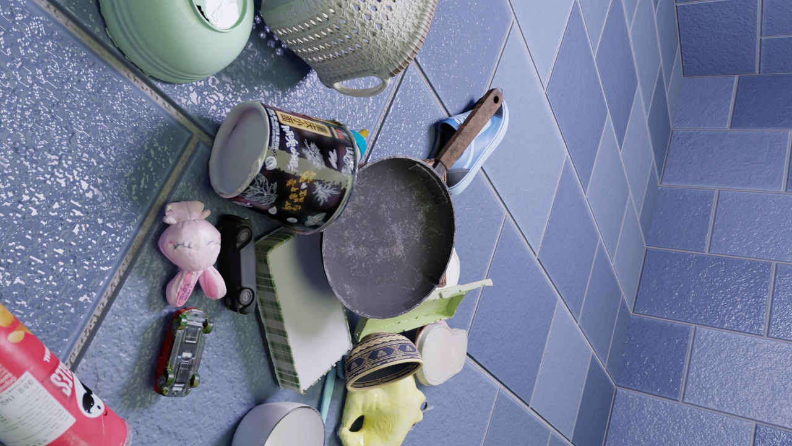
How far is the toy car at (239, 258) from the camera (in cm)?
62.9
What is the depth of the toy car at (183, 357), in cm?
58.4
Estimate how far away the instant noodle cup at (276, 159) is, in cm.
61.3
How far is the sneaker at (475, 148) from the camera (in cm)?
100.2
